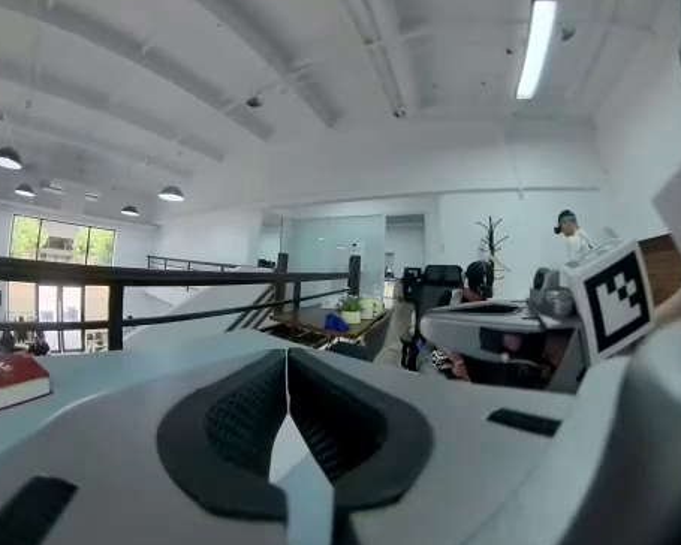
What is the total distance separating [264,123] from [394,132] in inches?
96.79

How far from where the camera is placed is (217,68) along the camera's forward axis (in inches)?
82.23

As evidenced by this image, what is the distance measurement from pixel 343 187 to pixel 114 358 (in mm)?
3773

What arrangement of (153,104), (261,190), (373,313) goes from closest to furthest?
(373,313) < (153,104) < (261,190)

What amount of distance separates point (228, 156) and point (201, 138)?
94.7cm

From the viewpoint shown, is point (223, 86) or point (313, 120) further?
point (313, 120)

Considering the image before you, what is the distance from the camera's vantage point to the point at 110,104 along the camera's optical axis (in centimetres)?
194.1

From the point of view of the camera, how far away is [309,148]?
397.5 cm

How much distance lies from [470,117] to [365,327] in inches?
138.99

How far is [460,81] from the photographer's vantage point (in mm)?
2351

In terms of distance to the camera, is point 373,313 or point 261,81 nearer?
point 373,313

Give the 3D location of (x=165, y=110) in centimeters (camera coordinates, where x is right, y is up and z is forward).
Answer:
(-305.3, 295.0, 264.1)

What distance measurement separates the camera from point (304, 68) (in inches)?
88.33

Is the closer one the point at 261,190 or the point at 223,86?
the point at 223,86

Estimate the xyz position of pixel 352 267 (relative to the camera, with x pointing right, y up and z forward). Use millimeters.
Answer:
(186, 79, 3507)

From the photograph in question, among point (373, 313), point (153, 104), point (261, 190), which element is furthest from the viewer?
point (261, 190)

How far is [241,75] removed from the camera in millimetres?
2328

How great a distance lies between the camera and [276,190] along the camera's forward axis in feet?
13.951

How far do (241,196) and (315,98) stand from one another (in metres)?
2.738

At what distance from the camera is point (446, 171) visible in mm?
3076

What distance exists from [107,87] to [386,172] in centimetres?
493.3

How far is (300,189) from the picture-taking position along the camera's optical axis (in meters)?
4.054

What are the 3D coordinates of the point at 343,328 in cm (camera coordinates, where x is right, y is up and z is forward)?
(2.3, -34.0, 137.8)
